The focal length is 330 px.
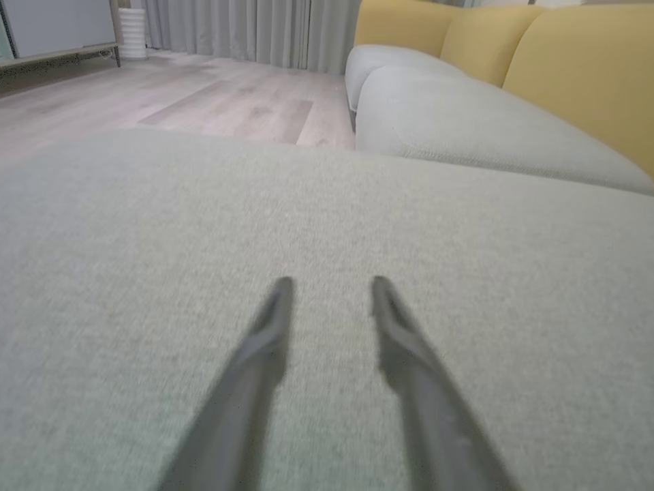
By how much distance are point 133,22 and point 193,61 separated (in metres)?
0.523

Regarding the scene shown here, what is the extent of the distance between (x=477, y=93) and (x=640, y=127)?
1.283ft

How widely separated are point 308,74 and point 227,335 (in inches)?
131.49

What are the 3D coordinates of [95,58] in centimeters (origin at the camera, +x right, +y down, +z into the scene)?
(-179.9, -145.7, 259.7)

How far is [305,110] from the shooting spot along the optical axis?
2023 mm

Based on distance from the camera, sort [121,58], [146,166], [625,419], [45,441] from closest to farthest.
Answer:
[45,441]
[625,419]
[146,166]
[121,58]

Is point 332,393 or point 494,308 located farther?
point 494,308

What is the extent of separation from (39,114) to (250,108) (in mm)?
973

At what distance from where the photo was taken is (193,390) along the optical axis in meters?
0.141

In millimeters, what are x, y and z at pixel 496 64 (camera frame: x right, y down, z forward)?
(771, -822, 1516)

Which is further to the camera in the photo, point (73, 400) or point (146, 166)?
point (146, 166)

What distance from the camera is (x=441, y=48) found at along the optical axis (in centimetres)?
241.5

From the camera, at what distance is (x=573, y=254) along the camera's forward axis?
0.808ft

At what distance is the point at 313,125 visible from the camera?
5.915 ft

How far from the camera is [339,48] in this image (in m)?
3.238

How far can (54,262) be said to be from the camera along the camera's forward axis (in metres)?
0.193

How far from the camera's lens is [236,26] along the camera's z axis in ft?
10.523

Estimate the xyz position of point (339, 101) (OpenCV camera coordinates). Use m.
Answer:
(0.087, -0.999, 2.353)

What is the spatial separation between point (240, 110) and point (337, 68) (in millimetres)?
1841

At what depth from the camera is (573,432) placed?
14.1 cm

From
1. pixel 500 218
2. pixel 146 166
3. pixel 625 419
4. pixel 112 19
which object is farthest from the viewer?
pixel 112 19

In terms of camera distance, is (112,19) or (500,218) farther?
(112,19)

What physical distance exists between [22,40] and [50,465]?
2.362 metres
